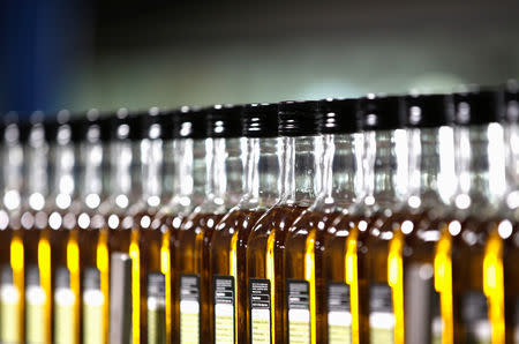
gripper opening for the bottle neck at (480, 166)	1.1 inches.
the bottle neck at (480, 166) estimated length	2.1 inches.
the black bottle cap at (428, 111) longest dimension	1.2 inches.
